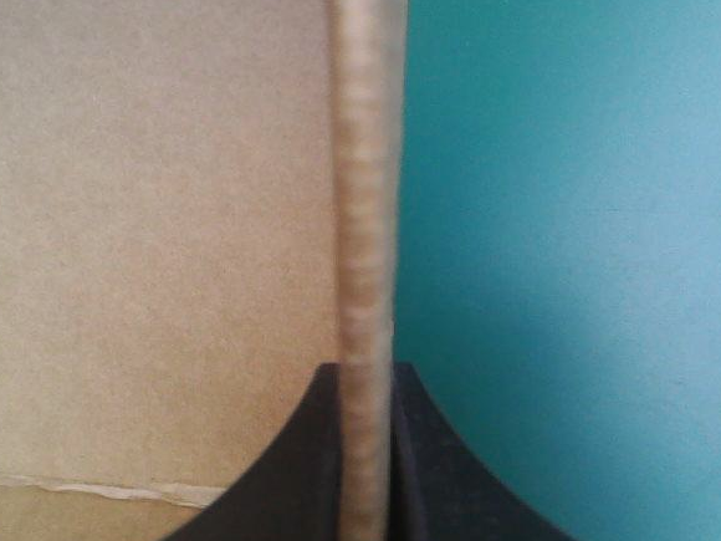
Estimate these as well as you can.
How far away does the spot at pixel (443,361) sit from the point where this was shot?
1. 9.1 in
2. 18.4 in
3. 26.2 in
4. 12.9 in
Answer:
4
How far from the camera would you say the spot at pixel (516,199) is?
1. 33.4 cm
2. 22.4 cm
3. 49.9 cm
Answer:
1
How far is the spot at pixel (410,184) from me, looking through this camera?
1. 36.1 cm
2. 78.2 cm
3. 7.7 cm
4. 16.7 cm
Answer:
1
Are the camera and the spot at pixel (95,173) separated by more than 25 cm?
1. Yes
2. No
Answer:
2
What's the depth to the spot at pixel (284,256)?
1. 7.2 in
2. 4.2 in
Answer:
1
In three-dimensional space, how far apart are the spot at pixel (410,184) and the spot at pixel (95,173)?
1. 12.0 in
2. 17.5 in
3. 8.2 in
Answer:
3
